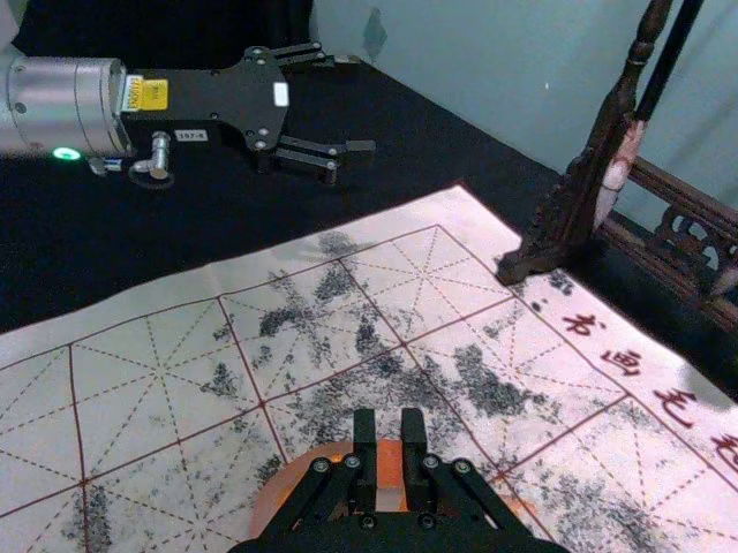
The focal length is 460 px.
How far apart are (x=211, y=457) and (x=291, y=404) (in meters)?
0.051

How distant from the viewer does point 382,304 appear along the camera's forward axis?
330mm

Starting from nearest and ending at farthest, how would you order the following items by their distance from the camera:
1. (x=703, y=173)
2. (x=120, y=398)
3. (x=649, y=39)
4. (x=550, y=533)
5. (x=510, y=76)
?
(x=550, y=533), (x=649, y=39), (x=120, y=398), (x=703, y=173), (x=510, y=76)

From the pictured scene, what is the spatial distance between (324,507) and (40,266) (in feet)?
1.141

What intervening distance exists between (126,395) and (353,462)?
0.644 feet

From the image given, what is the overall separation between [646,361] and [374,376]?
17.6 cm

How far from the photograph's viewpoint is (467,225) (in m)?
0.400

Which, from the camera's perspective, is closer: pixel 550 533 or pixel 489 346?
pixel 550 533

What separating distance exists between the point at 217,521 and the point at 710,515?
243 millimetres

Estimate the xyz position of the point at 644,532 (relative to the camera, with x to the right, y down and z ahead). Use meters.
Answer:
(0.134, 0.124, 0.217)

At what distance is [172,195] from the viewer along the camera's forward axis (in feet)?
1.414

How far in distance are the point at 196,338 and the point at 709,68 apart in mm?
409

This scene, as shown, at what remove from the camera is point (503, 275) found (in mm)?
341

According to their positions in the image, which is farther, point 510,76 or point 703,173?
point 510,76

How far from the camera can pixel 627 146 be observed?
0.849 feet

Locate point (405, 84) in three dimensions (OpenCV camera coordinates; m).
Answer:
(0.055, -0.274, 0.645)

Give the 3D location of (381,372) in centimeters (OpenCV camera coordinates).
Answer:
(0.9, 6.1, 28.7)

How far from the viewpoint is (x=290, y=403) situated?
270 mm

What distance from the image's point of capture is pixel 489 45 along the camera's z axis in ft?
1.619

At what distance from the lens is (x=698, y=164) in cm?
34.8

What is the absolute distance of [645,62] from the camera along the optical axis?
0.832 ft

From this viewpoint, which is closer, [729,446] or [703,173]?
[729,446]

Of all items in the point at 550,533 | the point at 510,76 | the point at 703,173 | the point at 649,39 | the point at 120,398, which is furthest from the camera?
the point at 510,76
